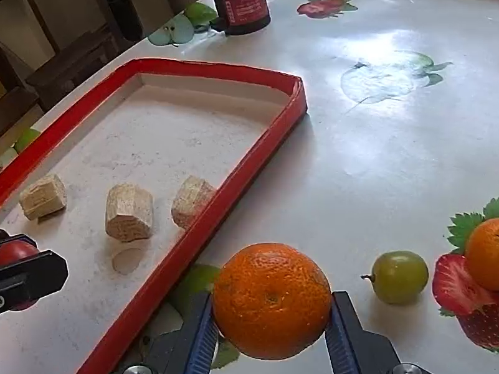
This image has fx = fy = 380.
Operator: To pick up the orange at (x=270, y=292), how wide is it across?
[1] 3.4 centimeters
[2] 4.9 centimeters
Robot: [1] 3.4 centimeters
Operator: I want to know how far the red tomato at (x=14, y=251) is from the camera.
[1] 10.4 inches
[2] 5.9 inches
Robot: [2] 5.9 inches
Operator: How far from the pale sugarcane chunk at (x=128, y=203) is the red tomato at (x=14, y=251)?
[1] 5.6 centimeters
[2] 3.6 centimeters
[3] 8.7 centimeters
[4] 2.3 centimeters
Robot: [3] 8.7 centimeters
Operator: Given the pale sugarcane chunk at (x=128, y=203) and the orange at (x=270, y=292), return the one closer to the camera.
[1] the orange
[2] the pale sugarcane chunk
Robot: [1] the orange
